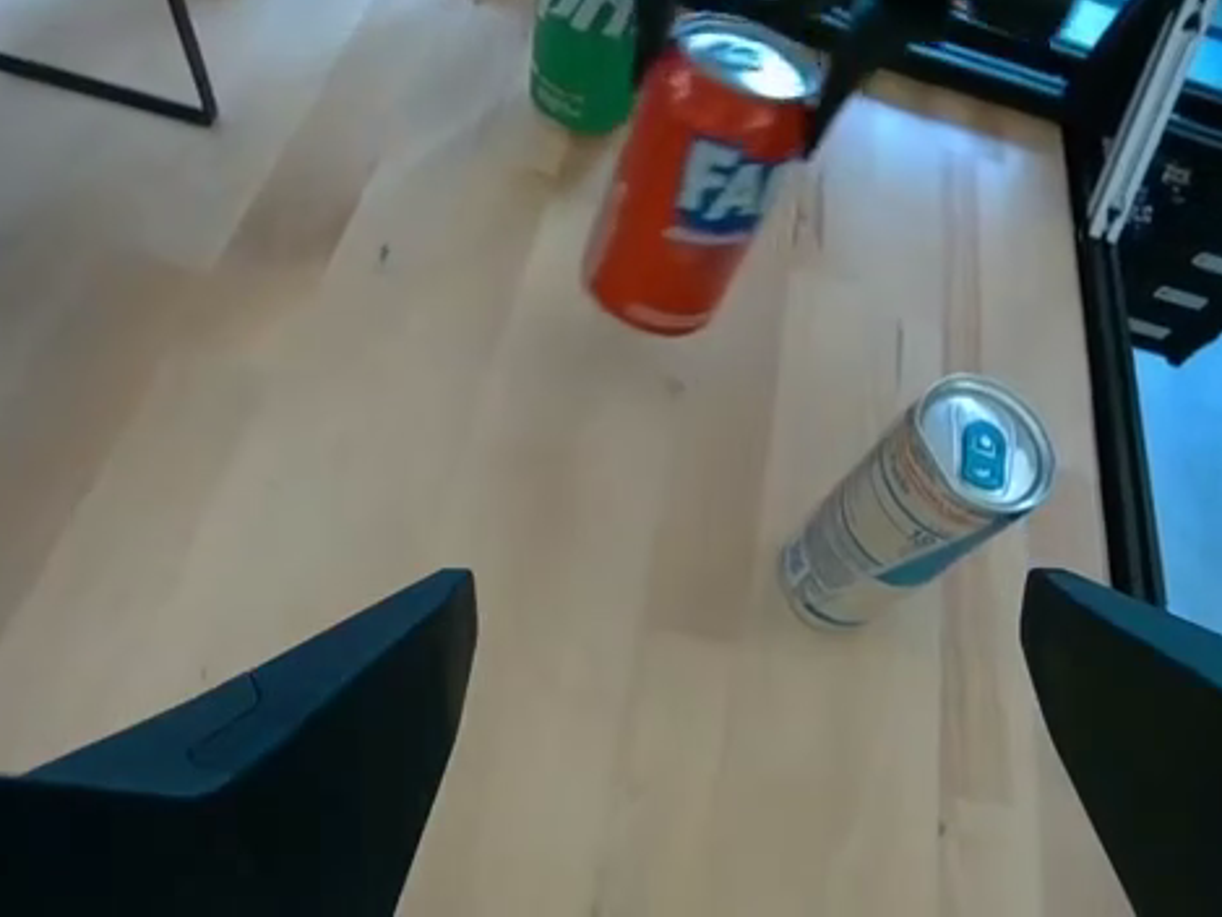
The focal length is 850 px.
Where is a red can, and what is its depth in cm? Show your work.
Pixel: (715, 144)
Opposite edges: (628, 141), (765, 210)
Size in the image = √((765 − 628)² + (210 − 141)²) = 153 px
True size ≈ 6.0 cm
Distance = focal length × true size / size in the image = 850 × 6.0 / 153 = 33.3 cm
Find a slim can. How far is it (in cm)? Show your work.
Pixel: (952, 478)
Opposite edges: (871, 453), (952, 561)
Size in the image = √((952 − 871)² + (561 − 453)²) = 135 px
True size ≈ 4.8 cm
Distance = focal length × true size / size in the image = 850 × 4.8 / 135 = 30.2 cm
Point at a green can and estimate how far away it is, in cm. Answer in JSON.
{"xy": [597, 84], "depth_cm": 46.2}
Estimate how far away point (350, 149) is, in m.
0.458
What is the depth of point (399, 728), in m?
0.084
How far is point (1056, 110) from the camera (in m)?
0.600
